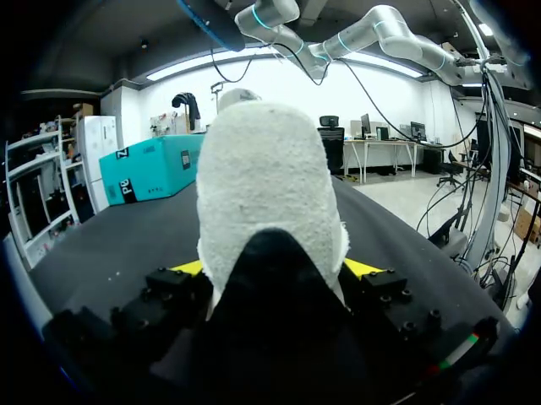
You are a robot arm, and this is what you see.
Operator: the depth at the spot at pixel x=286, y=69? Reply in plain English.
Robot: The scene depth at the spot at pixel x=286, y=69 is 2.65 meters.
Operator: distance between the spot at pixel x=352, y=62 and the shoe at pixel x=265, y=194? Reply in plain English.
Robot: The vector from the spot at pixel x=352, y=62 to the shoe at pixel x=265, y=194 has a length of 3.98 meters.
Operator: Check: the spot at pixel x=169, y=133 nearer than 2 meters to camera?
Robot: No.
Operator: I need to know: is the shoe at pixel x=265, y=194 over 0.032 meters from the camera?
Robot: Yes.
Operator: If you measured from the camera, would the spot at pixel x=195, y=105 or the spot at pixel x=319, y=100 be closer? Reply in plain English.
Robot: When the spot at pixel x=195, y=105 and the spot at pixel x=319, y=100 are compared by distance to the camera, the closer is the spot at pixel x=195, y=105.
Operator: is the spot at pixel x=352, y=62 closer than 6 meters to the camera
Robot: Yes.
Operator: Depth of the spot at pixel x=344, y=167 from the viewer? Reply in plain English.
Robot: Seen from the camera, the spot at pixel x=344, y=167 lies at a depth of 3.19 meters.
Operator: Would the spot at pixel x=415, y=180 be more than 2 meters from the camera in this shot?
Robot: Yes.
